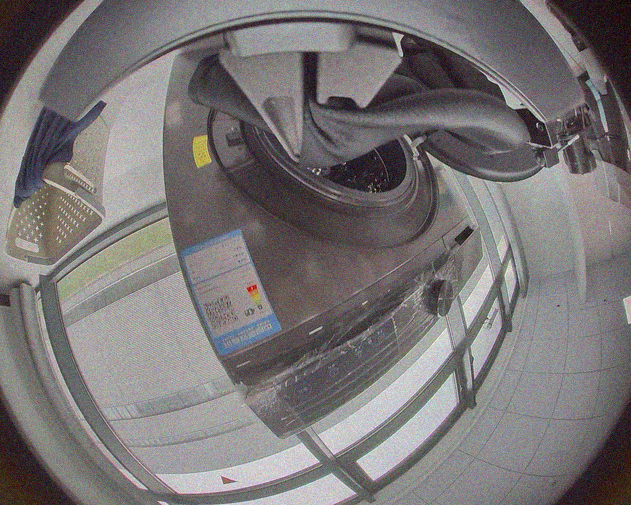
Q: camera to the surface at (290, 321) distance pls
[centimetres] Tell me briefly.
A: Estimated at 16.1 centimetres.
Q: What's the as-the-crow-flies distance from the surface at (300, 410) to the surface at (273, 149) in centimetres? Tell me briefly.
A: Roughly 31.5 centimetres in a straight line.
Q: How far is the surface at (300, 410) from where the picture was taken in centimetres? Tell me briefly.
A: The depth is 13.7 centimetres.
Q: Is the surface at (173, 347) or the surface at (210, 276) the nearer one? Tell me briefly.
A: The surface at (210, 276).
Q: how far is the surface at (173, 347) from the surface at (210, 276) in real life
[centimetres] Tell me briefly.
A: Around 92.7 centimetres.
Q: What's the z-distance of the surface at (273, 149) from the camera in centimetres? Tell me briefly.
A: 20.6 centimetres.
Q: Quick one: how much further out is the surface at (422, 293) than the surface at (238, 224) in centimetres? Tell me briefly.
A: Roughly 4.7 centimetres farther from the camera.
